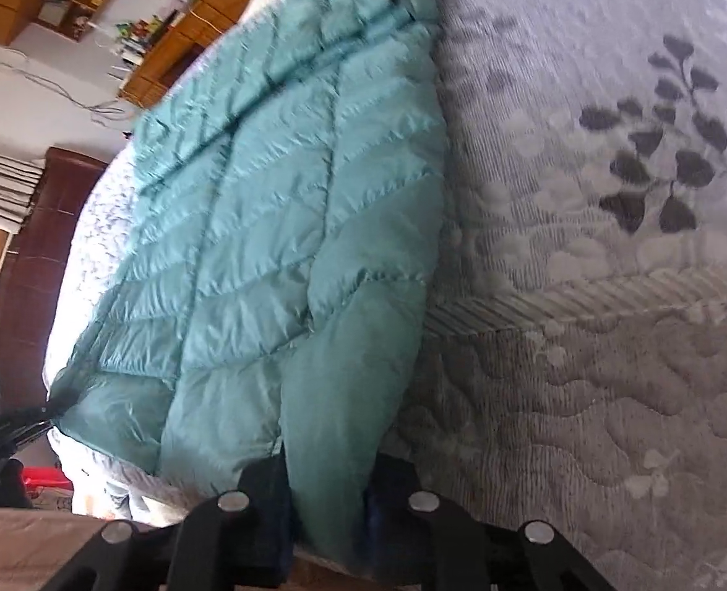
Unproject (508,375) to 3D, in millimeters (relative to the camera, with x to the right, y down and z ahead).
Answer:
(71, 37, 171)

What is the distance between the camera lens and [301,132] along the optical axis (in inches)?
10.68

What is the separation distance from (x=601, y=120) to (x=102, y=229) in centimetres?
67.9

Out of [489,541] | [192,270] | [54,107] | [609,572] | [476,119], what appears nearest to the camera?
[489,541]

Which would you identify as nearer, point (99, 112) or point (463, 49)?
point (463, 49)

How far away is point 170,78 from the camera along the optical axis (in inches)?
94.63

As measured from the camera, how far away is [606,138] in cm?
17.3

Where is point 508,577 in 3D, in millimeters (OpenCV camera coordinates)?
(35, 61, 63)

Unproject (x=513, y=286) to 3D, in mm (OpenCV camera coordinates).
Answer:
(77, -6, 186)

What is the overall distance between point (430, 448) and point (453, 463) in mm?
14

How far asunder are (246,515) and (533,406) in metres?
0.14

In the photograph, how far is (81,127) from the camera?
2166 millimetres

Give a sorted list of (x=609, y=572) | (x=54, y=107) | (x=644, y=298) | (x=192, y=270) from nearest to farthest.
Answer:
(x=609, y=572) → (x=644, y=298) → (x=192, y=270) → (x=54, y=107)

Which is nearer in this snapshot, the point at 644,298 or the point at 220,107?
the point at 644,298

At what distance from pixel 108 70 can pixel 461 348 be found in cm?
367.8

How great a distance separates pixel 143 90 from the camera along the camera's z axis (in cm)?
241.7

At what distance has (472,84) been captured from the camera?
0.24 m

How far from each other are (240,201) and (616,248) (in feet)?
0.86

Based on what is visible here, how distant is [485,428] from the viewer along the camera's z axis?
166 millimetres

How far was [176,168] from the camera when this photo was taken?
1.318ft

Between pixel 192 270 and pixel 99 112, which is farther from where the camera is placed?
pixel 99 112

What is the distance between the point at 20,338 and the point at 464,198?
103.45 inches

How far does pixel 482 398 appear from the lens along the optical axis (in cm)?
17.3
